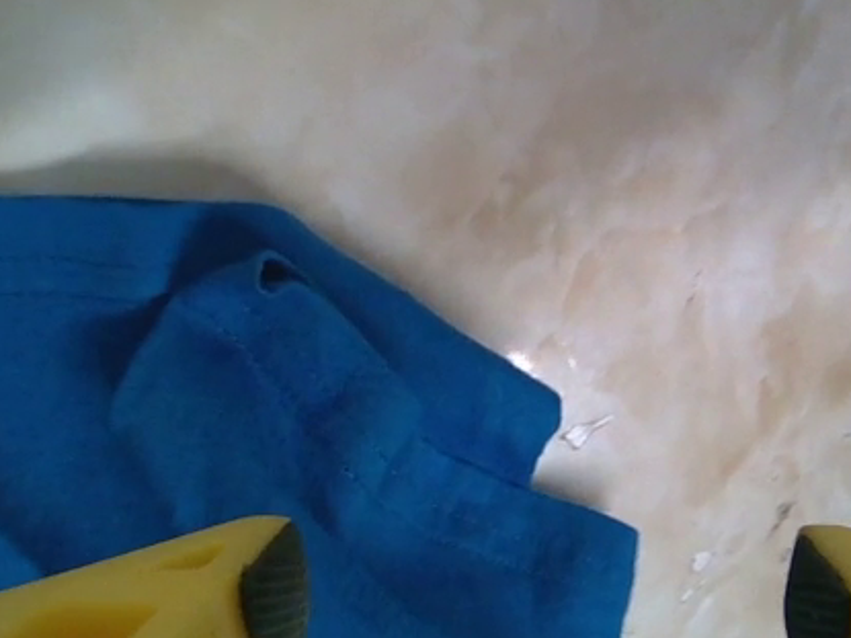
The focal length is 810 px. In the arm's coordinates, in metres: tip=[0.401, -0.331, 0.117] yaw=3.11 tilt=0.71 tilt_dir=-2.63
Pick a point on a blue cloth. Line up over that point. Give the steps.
Blue cloth: at (132, 374)
Where the gripper would land: (321, 415)
Gap right in the picture ≈ -0.030 m
Gap up in the picture ≈ 0.010 m
Picture right, in the arm's axes = (cos(yaw), sin(yaw)) = (cos(3.11), sin(3.11)) = (-1.000, 0.032)
Picture up, in the arm's axes = (-sin(yaw), cos(yaw)) = (-0.032, -1.000)
Move = gap right × picture right + gap up × picture up = -0.030 × (-1.000, 0.032) + 0.010 × (-0.032, -1.000) = (0.030, -0.011) m
Target = tip + move = (0.401, -0.331) + (0.030, -0.011) = (0.431, -0.342) m
Distance to move = √(0.030² + (-0.011)²) = 0.032 m
Lined up before moving (within 0.02 m)? 0.032 ≥ 0.02, so no
